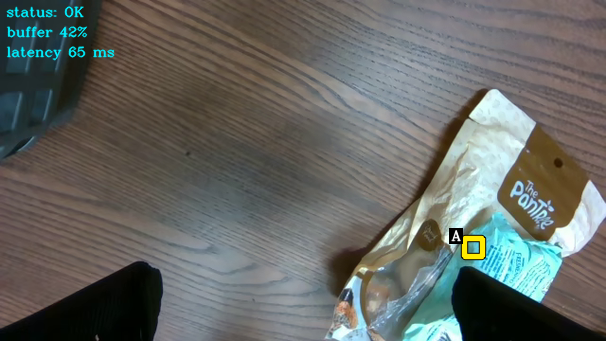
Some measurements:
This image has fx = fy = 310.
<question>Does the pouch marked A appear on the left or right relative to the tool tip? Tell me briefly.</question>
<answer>Should be right.</answer>
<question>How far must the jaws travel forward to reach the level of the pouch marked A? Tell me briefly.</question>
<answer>Roughly 8.8 centimetres ahead of the tips.</answer>
